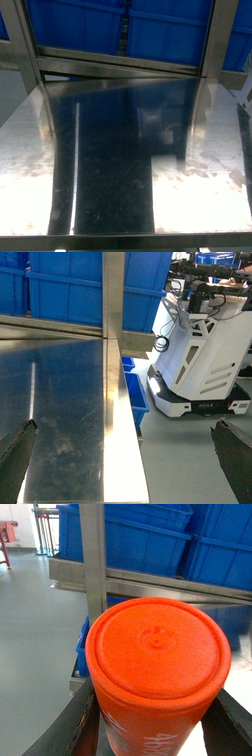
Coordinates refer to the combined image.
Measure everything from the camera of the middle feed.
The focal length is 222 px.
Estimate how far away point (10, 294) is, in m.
0.814
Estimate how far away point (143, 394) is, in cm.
116.2
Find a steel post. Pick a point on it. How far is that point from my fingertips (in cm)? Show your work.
Where the fingertips would meet: at (122, 425), depth ≈ 10.1 cm
Steel post: at (114, 289), depth ≈ 67.6 cm
Forward = object depth - fingertip depth = 67.6 - 10.1 = 57.5 cm
Right of the fingertips ≈ 2.5 cm
Down from the fingertips ≈ -28.8 cm
Distance = √(forward² + right² + down²) = √(57.5² + 2.5² + (-28.8)²) = 64.4 cm
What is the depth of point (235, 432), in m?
0.085
